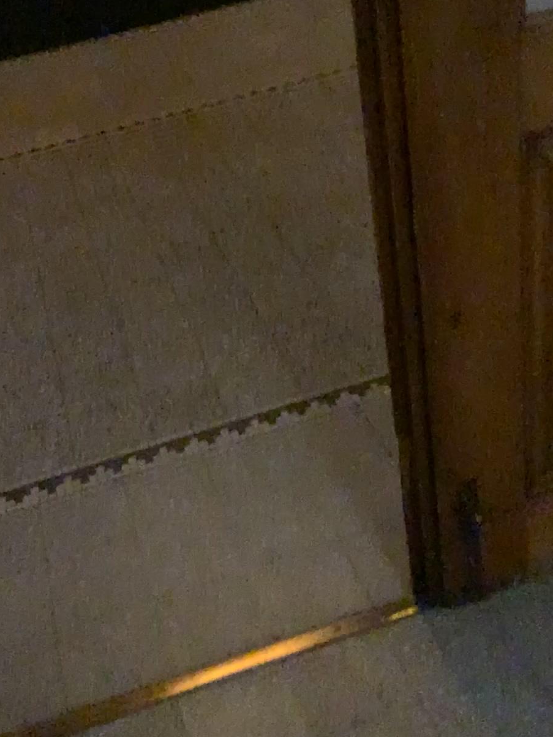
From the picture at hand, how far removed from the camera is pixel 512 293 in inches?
60.4

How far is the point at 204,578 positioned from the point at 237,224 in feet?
5.18

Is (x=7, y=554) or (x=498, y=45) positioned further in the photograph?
(x=7, y=554)

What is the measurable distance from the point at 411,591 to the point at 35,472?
0.98 m

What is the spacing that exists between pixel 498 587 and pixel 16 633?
3.11 ft

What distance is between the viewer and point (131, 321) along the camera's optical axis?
2877mm

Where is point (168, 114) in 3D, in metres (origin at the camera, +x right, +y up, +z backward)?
(-0.49, 1.14, -4.30)

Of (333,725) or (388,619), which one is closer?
(333,725)

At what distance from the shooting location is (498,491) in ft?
5.81

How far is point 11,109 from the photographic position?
473 cm

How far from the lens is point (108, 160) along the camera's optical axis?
3.98 m

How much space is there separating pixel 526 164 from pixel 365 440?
1009 millimetres

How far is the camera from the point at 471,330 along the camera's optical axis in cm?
154

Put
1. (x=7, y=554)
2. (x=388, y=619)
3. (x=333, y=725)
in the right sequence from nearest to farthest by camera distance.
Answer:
(x=333, y=725) < (x=388, y=619) < (x=7, y=554)

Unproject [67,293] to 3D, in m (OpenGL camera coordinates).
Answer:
(-0.67, 0.24, -3.07)

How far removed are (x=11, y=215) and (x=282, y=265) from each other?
1235 mm

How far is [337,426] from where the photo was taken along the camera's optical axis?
236cm

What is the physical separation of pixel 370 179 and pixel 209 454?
1.11 m

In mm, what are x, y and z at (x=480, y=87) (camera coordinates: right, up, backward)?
(278, 384, -1320)

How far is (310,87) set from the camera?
14.0 ft

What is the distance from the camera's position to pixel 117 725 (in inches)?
69.2

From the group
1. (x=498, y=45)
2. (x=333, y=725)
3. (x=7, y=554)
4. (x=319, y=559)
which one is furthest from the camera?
(x=7, y=554)
